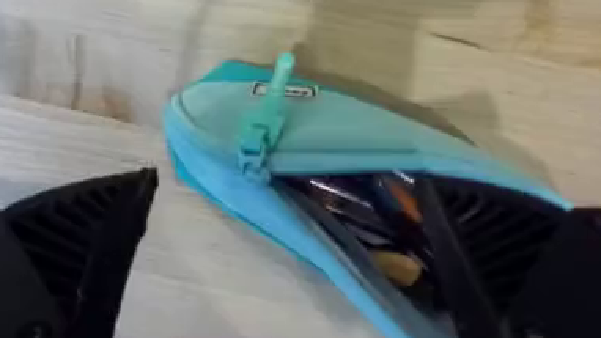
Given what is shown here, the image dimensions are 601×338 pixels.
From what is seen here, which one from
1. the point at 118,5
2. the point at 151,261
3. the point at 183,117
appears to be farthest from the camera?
the point at 151,261

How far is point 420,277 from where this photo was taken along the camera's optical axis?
32.8 cm

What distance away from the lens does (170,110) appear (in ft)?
0.946

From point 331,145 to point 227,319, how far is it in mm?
168

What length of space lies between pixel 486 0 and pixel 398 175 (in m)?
0.113

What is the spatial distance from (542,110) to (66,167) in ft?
0.928

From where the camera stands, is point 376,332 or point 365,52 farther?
point 376,332

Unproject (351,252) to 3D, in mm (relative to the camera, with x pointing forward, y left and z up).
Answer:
(283, -24, -40)

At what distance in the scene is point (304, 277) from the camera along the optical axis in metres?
0.361

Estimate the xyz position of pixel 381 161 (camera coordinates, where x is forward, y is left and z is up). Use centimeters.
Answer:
(24.7, -3.4, 0.4)

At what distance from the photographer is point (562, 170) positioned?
344 millimetres

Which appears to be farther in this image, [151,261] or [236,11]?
[151,261]

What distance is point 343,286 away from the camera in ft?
0.863

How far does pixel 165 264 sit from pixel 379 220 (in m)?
0.138

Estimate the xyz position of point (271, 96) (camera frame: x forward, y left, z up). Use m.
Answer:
(0.269, 0.014, 0.034)

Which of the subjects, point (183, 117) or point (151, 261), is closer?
point (183, 117)

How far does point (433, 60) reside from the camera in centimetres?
32.9

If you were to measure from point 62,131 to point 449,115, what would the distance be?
0.754ft

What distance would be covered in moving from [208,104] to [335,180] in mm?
82

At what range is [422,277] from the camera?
1.075 feet

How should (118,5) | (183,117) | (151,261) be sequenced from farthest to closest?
(151,261) > (118,5) > (183,117)

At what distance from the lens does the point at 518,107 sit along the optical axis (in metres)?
0.335

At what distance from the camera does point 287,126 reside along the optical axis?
0.260 meters
